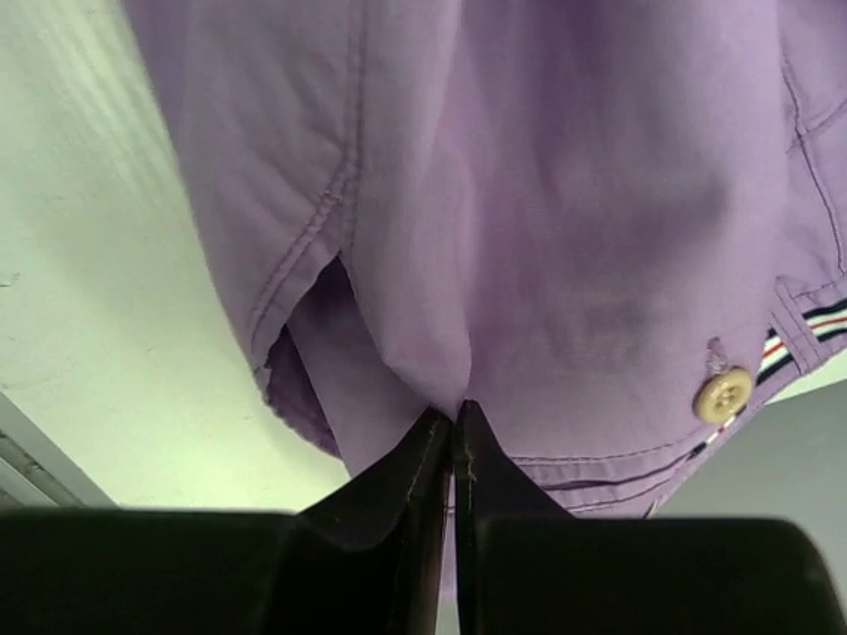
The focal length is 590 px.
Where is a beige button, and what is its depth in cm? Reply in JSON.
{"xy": [725, 395], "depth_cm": 15.2}
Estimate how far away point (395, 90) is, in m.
0.10
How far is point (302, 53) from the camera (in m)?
0.10
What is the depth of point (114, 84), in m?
0.13
